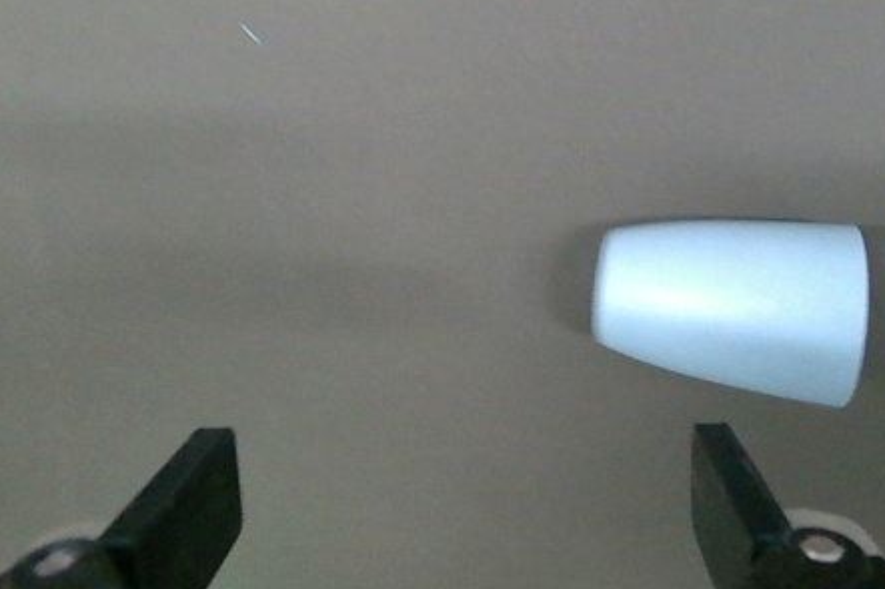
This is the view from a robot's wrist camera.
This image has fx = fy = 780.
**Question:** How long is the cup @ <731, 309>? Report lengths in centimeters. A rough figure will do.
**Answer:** about 11 cm

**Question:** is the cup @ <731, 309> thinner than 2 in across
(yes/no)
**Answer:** no

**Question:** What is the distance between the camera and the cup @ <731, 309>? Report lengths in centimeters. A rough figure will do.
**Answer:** about 32 cm

